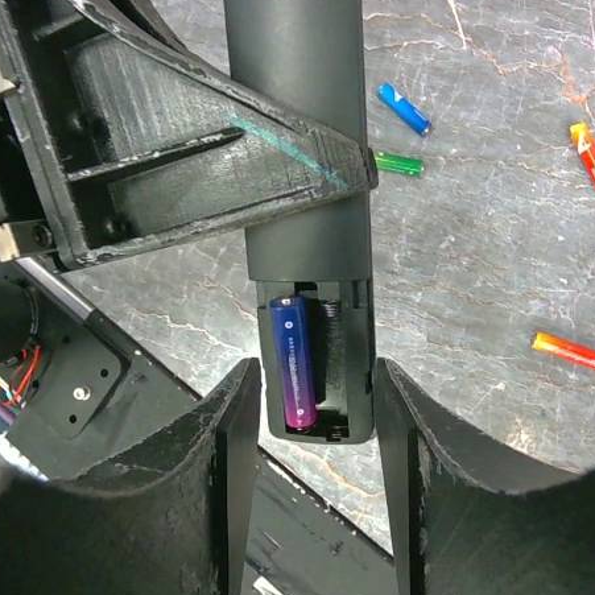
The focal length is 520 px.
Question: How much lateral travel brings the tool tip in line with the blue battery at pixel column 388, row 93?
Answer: Right 4.7 cm

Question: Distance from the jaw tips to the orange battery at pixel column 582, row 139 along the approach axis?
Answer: Roughly 18.8 cm

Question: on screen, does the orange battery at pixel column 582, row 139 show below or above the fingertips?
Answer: Above

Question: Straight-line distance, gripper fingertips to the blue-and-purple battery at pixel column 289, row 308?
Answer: Roughly 2.1 cm

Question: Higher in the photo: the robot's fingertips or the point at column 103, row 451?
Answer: The robot's fingertips

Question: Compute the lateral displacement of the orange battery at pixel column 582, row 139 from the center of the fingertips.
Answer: Right 15.9 cm

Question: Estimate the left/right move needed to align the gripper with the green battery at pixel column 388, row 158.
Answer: Right 4.6 cm

